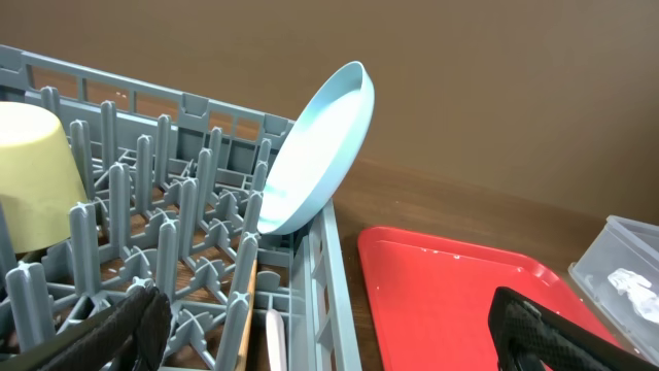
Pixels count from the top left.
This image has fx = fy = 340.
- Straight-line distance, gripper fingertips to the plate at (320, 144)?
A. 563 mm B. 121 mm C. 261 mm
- C.
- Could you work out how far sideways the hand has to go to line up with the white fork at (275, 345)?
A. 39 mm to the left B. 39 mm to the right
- A.
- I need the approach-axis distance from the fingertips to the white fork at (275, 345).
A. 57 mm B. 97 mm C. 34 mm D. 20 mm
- B.
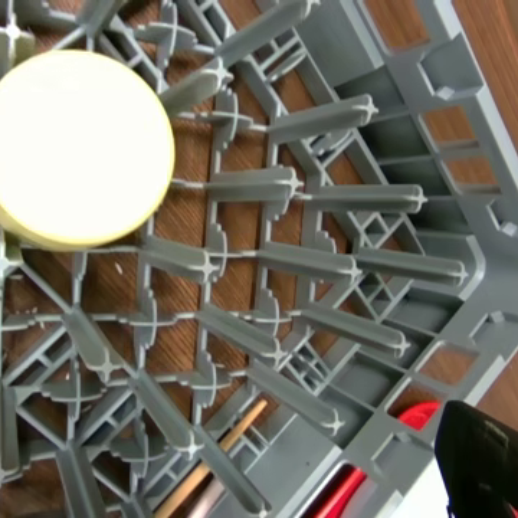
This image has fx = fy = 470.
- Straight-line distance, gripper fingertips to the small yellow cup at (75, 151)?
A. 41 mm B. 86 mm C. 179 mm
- B.
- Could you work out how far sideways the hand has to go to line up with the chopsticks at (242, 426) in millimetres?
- 19 mm to the right
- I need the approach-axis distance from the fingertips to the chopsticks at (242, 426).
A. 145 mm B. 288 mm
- A.
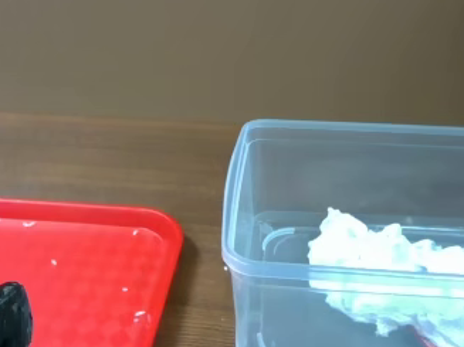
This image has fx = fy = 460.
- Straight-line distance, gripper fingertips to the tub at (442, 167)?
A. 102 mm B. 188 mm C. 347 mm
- C.
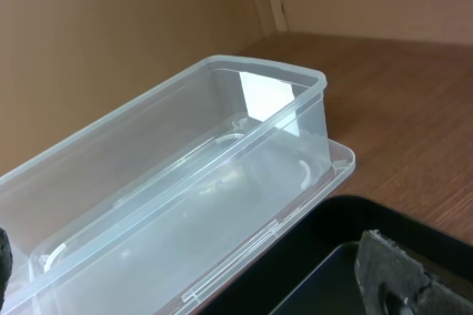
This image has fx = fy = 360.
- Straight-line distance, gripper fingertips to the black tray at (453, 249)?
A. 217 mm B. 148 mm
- A.
